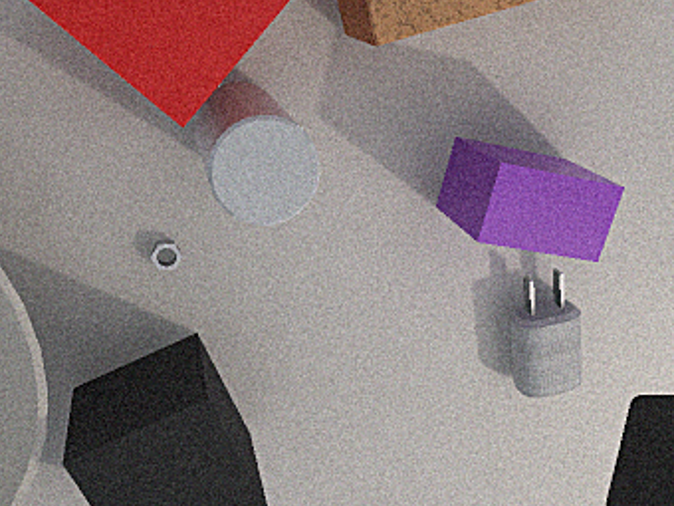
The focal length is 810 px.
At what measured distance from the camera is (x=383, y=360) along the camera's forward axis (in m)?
0.329

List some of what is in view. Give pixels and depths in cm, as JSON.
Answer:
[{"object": "cylinder", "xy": [254, 155], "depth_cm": 22.3}, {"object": "block", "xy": [161, 2], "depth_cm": 20.7}, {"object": "nut", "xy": [165, 264], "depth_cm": 29.1}, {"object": "plug", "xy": [546, 342], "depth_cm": 32.0}]

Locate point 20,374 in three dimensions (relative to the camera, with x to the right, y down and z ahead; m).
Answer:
(-0.104, 0.040, 0.265)

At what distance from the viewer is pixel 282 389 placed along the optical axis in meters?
0.323

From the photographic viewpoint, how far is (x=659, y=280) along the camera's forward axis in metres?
0.346

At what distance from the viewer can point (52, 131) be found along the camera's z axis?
27.1 centimetres

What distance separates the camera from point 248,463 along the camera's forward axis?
28.4 cm

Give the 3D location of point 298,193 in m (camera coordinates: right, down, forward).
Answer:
(-0.011, -0.017, 0.229)

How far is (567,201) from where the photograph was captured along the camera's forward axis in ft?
0.903

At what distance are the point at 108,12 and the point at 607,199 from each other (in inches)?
6.72

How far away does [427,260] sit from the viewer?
0.318 meters

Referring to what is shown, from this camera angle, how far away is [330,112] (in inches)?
11.42

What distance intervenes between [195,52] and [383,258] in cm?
12.6
